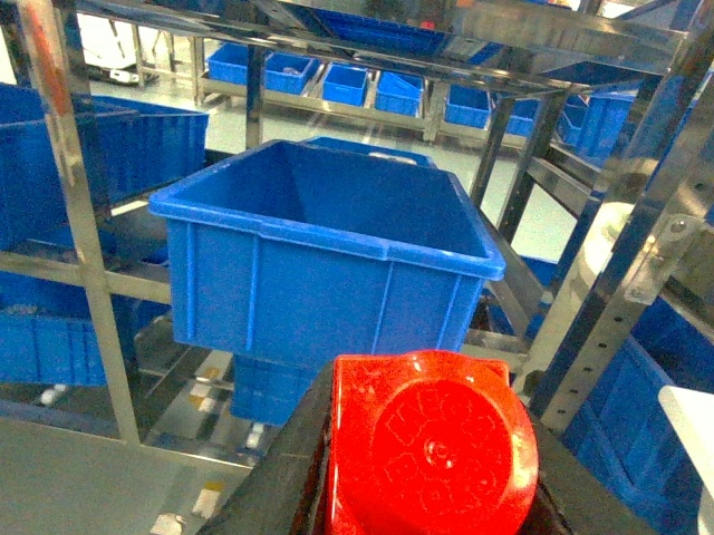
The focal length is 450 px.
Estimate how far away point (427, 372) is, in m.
0.069
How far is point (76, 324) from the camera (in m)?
0.904
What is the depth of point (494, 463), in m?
0.062
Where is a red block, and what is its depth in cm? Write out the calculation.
Location: (435, 454)
Edge pixels: (331, 442), (534, 442)
Span in the image = 534 - 331 = 203 px
Real span ~ 3.0 cm
Depth = focal length * real span / span in the image = 450 * 3.0 / 203 = 6.7 cm
